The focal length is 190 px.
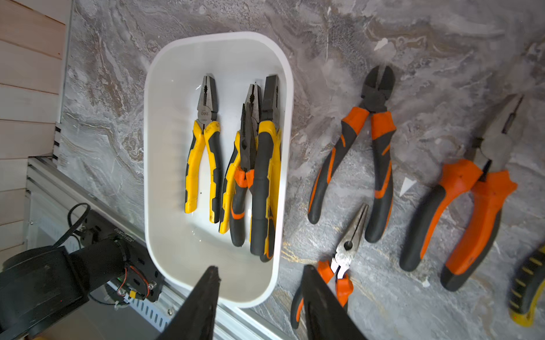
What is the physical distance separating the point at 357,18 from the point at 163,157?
0.838 feet

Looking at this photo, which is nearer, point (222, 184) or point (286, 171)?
point (286, 171)

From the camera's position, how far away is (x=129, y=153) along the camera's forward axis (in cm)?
30.9

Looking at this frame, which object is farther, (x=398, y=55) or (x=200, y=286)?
(x=398, y=55)

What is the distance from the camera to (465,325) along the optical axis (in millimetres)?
200

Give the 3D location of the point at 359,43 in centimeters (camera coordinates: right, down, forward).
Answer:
(8.7, -11.9, 19.9)

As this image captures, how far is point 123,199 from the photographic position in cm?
32.4

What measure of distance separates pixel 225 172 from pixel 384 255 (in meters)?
0.204

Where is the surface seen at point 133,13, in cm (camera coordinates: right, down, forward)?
(-20.9, -21.9, 27.7)

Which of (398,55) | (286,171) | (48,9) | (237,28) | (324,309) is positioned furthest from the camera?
(48,9)

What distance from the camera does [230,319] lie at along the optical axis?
28.5 centimetres

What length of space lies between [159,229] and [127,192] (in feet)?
0.462

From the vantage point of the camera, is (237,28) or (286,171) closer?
(286,171)

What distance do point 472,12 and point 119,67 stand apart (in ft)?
1.426

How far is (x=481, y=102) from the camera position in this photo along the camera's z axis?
0.178 metres

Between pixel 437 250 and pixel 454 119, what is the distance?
0.387ft

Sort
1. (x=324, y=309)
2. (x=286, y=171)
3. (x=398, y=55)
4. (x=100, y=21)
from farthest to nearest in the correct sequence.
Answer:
(x=100, y=21)
(x=398, y=55)
(x=286, y=171)
(x=324, y=309)

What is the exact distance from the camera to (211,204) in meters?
0.250

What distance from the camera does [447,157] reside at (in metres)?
0.190

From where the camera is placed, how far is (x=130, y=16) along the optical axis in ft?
0.917

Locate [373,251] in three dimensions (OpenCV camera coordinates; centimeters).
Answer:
(10.9, 8.2, 21.8)

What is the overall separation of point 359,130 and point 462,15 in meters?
0.120

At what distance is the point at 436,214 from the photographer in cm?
18.2
